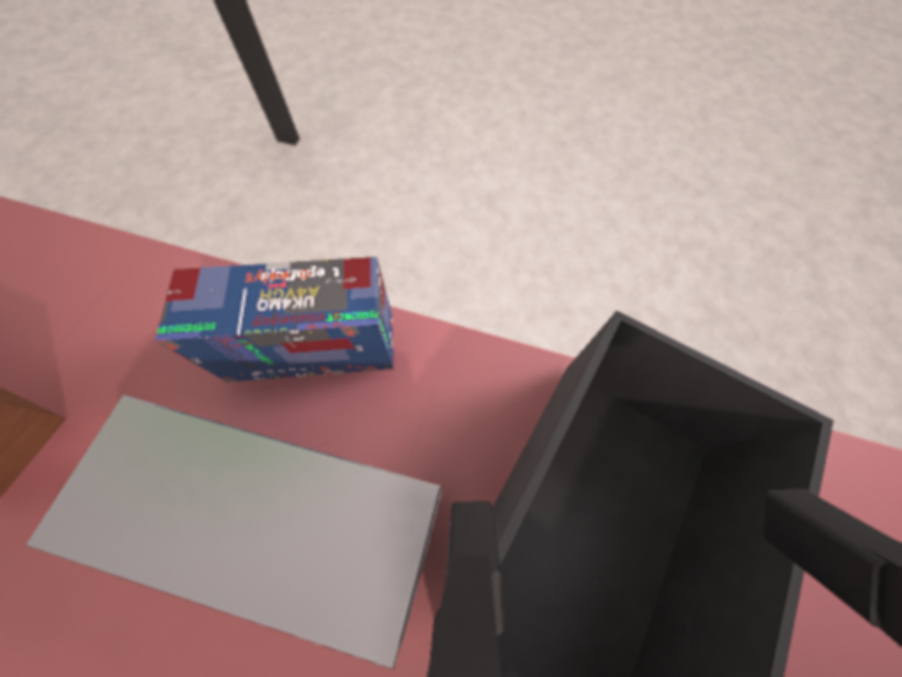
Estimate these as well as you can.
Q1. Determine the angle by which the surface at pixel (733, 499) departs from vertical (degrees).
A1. 0°

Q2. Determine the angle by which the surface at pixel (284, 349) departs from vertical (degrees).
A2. 0°

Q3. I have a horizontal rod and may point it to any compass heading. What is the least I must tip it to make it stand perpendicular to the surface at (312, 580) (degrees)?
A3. 90°

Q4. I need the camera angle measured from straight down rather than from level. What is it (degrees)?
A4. 24°

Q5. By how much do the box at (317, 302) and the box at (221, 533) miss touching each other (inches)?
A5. 1.0 in

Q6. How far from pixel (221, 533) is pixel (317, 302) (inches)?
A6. 3.8 in

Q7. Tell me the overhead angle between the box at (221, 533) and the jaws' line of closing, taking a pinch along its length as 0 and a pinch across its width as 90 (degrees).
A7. 17°

